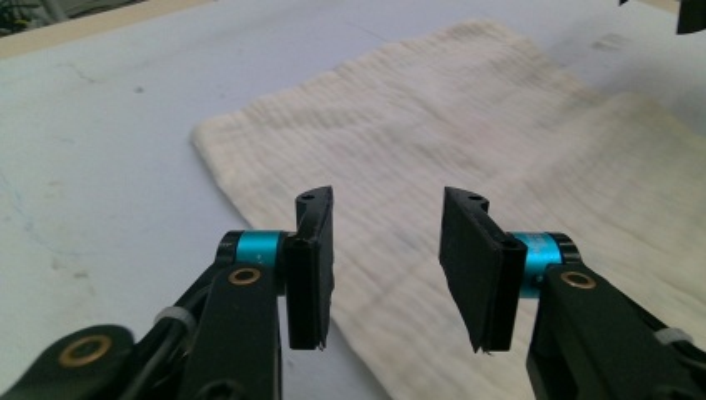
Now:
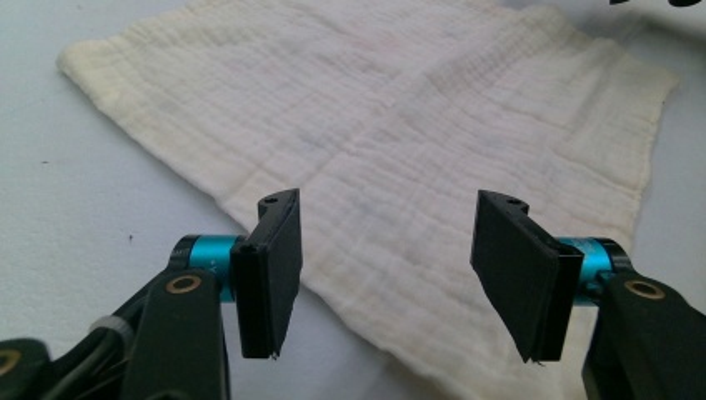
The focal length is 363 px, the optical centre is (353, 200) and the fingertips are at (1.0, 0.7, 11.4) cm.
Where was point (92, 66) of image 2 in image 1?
[217, 142]
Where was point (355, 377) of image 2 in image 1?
out of view
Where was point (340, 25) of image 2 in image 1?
[439, 111]
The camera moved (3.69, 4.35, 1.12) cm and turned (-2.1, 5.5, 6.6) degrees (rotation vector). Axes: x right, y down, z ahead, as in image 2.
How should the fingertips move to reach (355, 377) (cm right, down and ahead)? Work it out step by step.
In image 1: out of view, so can't triangulate
Depth ≈ 11.9 cm
Right of the camera = (x - centre x) * depth / focal length = (355 - 353) * 11.9 / 363 = 0.1 cm
Down from the camera = (y - centre y) * depth / focal length = (377 - 200) * 11.9 / 363 = 5.8 cm
From the fingertips = (right, down, depth) - fingertips = (0.1, 5.8, 11.9) - (1.0, 0.7, 11.4) = (-0.9, 5.1, 0.5) cm
Between the fingers? no
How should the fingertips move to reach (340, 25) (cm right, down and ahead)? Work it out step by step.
In image 1: (439, 111)
Lens distortion: small
With the camera's turn undone = (439, 111) rotated by (2.1, -5.5, -6.6) degrees = (392, 91)
Parallax in y = 91 - 25 = 66 px
Pixels from centre = 91 - 200 = -109 px
Depth = (focal length * move down - pixels from centre * move ahead) / parallax = (363 * 4.35 - (-109) * 1.12) / 66 = (1579.05 - (-122.08)) / 66 = 1701.13 / 66 = 25.8 cm
Right of the camera = (x - centre x) * depth / focal length = (340 - 353) * 25.8 / 363 = -0.9 cm
Down from the camera = (y - centre y) * depth / focal length = (25 - 200) * 25.8 / 363 = -12.4 cm
From the fingertips = (right, down, depth) - fingertips = (-0.9, -12.4, 25.8) - (1.0, 0.7, 11.4) = (-1.9, -13.1, 14.4) cm
Between the fingers? no
